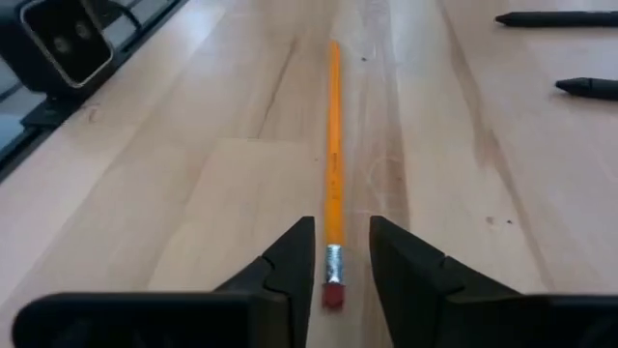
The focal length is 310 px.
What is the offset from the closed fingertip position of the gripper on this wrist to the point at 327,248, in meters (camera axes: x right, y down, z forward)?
(-0.004, 0.009, 0.009)

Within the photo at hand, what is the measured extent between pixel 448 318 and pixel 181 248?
3.91 inches

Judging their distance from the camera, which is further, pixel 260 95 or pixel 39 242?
pixel 260 95

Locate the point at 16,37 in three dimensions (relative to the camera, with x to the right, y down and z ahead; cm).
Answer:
(-14.5, -6.9, 15.3)

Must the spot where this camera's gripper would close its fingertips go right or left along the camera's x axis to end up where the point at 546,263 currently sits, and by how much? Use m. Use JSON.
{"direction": "right", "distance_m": 0.076}

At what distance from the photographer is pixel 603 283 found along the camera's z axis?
108 millimetres

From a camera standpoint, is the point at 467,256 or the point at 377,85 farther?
the point at 377,85

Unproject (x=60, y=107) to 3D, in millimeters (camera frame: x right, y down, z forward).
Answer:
(-145, -40, 179)

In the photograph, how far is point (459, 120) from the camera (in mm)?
167

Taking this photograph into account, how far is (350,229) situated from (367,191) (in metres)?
0.02

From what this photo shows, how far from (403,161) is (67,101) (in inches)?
7.60

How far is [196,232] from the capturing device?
125 mm

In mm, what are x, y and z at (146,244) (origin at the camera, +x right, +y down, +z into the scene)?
(-65, 27, 122)

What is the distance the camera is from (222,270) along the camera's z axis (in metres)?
0.12

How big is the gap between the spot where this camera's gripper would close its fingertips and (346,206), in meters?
0.02

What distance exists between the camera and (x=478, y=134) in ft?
0.52

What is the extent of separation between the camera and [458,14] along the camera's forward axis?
0.26 m

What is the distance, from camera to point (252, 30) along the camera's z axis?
24.5cm

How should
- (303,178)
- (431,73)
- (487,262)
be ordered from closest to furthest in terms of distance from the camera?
(487,262) < (303,178) < (431,73)

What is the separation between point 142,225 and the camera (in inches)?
5.04

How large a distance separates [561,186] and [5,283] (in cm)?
22.6

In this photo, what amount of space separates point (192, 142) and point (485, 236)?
14.1 centimetres

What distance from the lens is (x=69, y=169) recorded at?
150 mm

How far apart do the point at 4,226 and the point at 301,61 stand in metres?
0.18

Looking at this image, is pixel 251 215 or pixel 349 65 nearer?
pixel 251 215

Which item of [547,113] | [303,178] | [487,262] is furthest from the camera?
[547,113]

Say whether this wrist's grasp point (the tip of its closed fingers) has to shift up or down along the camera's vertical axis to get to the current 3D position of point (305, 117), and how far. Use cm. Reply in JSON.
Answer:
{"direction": "up", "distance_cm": 5.1}
